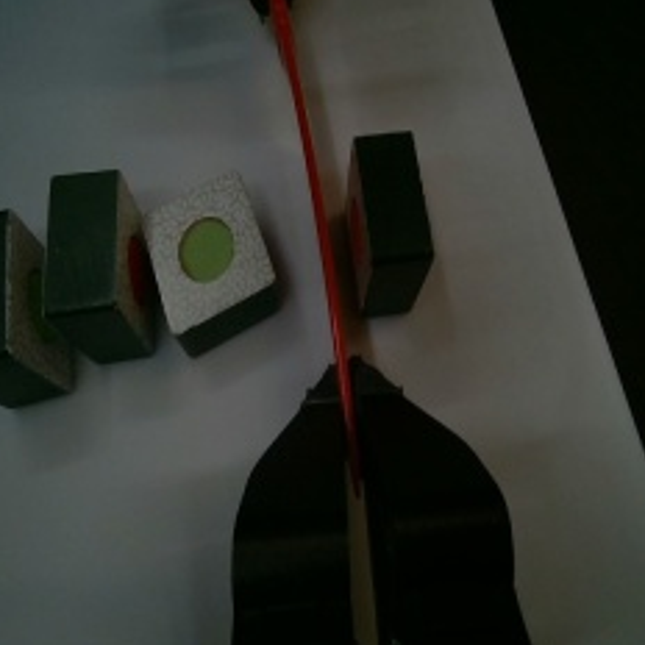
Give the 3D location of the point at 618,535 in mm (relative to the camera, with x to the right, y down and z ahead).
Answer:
(88, 47, 122)

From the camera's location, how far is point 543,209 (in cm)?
14.3

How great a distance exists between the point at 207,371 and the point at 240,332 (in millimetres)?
13

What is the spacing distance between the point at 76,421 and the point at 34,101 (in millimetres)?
86

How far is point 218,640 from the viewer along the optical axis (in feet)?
0.380

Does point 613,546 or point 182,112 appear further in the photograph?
point 182,112

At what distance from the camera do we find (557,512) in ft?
0.402

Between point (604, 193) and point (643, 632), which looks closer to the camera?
point (643, 632)

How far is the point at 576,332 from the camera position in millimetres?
134

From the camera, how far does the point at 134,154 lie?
0.145 meters

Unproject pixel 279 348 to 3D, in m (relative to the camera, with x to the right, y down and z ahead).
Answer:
(-0.013, 0.006, 0.133)

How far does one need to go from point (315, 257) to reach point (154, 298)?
0.051 m

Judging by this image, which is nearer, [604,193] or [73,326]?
[73,326]

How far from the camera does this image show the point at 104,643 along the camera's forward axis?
0.114m

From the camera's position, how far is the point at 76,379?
0.423 ft

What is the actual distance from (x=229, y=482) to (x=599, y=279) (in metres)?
0.128

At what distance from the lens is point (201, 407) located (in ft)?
0.420

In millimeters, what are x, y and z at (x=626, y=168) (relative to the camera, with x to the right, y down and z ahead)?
(105, -40, 145)

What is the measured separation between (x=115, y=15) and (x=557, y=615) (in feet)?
0.680

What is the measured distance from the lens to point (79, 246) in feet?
0.355

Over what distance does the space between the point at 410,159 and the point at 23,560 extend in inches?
5.27
